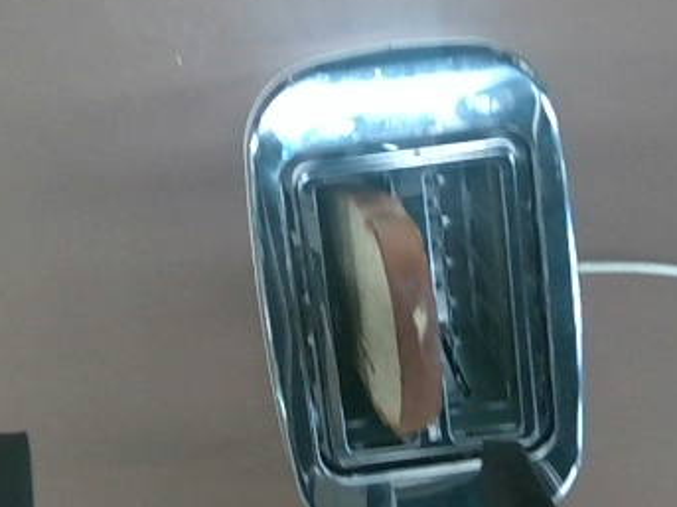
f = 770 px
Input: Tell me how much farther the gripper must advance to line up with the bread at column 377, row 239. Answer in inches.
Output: Close to 6.4 in.
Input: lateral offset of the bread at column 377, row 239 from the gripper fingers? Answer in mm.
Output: 39 mm to the right, roughly.
